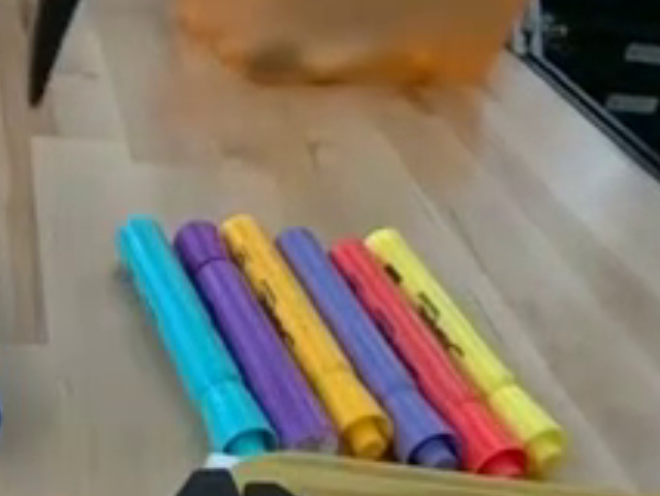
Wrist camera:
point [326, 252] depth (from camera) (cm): 39
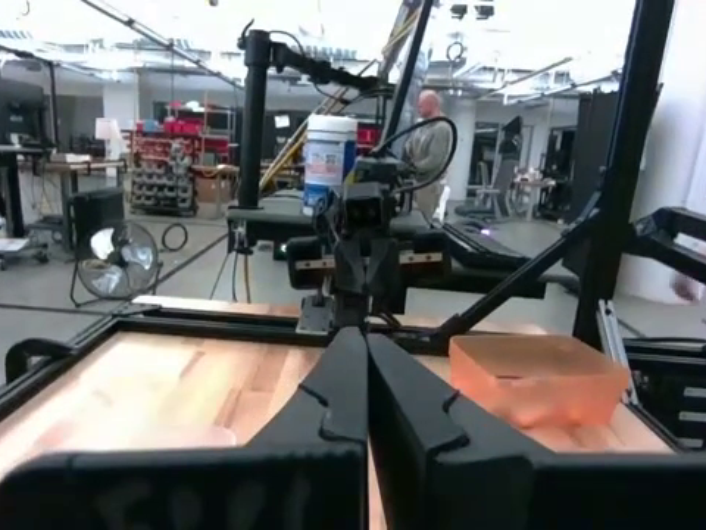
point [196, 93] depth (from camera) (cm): 468
